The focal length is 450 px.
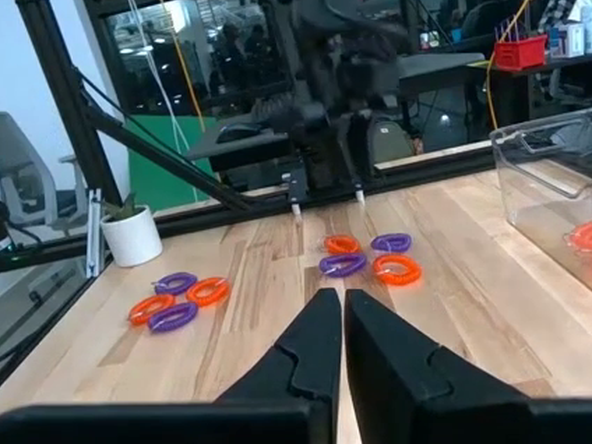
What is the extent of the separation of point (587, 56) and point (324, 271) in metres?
2.132

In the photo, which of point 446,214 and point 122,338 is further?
point 446,214

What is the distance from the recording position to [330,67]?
0.491 m

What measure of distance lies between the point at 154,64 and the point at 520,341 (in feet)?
11.560

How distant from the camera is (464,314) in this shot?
39.1cm

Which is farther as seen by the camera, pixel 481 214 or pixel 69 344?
pixel 481 214

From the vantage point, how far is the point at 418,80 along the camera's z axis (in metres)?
1.190

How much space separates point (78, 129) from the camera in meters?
0.691

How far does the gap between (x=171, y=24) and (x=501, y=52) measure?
230.5 centimetres

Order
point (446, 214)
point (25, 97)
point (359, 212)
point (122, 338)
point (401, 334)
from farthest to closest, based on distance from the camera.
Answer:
1. point (25, 97)
2. point (359, 212)
3. point (446, 214)
4. point (122, 338)
5. point (401, 334)

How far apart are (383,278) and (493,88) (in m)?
2.211

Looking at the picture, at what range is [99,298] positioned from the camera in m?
0.611

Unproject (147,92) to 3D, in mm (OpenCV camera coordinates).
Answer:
(-1126, -979, 3467)

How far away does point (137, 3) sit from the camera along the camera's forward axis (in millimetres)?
3285

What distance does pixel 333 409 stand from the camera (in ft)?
0.208

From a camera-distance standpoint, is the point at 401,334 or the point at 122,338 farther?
the point at 122,338

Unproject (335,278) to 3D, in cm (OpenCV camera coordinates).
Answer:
(4.5, 6.3, 50.9)

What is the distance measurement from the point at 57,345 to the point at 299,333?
20.51 inches

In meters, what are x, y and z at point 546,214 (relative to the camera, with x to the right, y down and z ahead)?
(0.256, -0.008, 0.460)

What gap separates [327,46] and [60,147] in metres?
3.253

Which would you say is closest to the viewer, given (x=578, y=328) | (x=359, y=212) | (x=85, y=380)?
(x=578, y=328)

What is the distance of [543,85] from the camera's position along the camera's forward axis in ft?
7.660

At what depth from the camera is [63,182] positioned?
9.384ft
